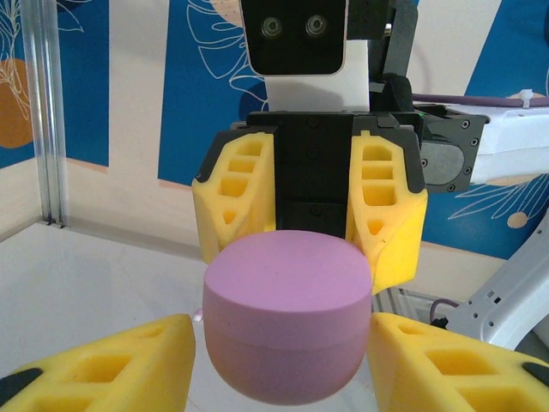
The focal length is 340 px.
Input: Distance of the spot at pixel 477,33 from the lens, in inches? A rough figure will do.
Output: Its depth is about 22 inches.
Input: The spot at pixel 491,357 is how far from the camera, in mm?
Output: It's about 65 millimeters away.
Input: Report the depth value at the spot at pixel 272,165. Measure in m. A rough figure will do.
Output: Roughly 0.14 meters from the viewpoint.
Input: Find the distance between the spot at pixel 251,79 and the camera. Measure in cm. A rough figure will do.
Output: I'd estimate 62 centimeters.
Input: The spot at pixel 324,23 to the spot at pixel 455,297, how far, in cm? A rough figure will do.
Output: That's roughly 76 centimeters.
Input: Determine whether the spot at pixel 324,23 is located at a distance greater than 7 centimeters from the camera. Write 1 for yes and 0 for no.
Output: 1
